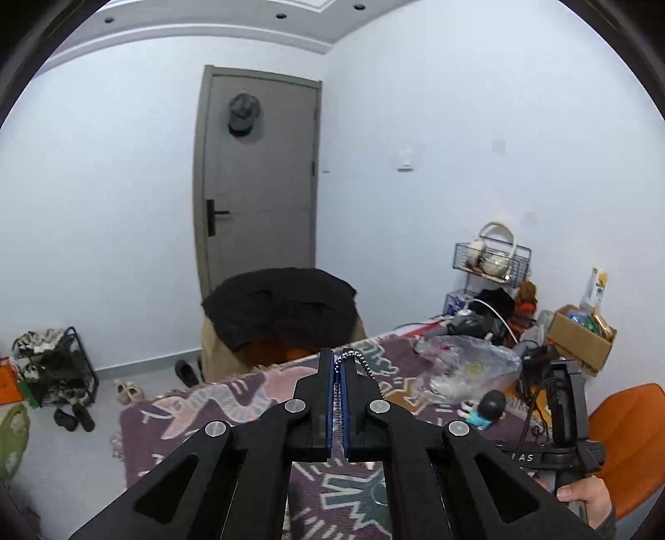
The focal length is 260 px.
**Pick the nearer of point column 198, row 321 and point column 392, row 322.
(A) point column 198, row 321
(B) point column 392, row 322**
B

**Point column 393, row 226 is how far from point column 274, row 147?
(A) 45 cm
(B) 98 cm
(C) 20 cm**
B

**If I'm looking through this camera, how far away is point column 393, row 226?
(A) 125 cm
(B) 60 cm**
A

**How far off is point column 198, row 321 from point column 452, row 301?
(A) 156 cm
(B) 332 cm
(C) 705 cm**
A

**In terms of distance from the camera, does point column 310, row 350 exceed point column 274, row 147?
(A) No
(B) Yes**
A

